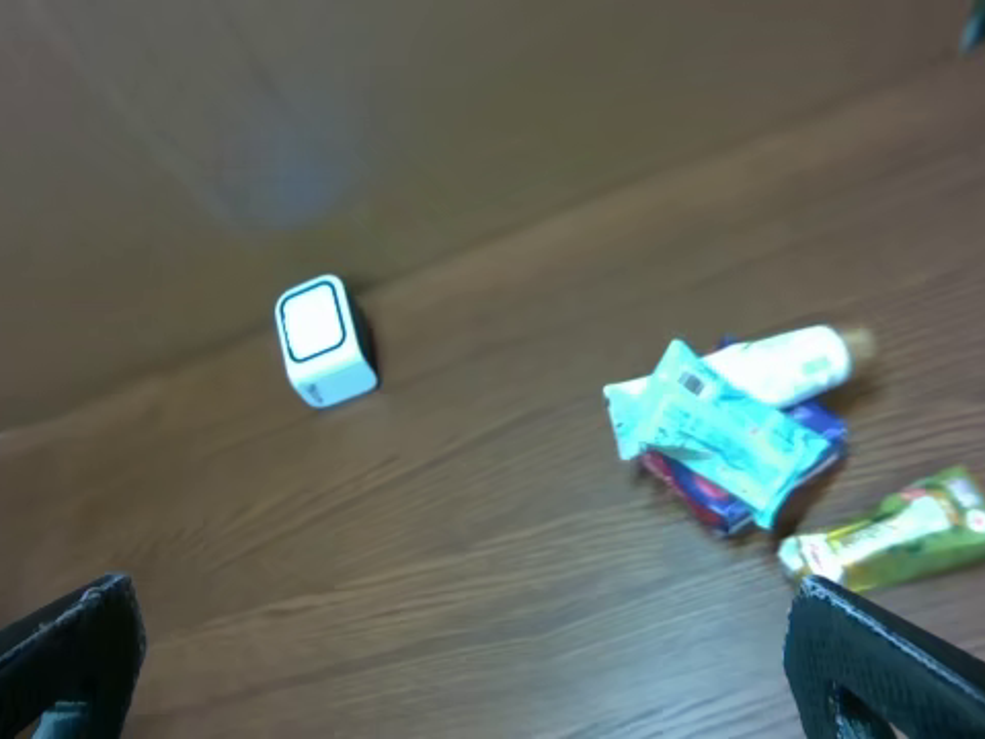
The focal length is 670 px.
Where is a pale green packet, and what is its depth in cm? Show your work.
Position in the image: (704, 423)
Edge pixels: (647, 385), (794, 486)
Span in pixels = √((794 − 647)² + (486 − 385)²) = 178 px
Actual span ≈ 12.5 cm
Depth = focal length × actual span ÷ span in pixels = 670 × 12.5 ÷ 178 = 47.1 cm
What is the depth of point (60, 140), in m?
0.645
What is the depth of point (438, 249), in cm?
82.5
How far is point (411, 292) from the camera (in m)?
0.830
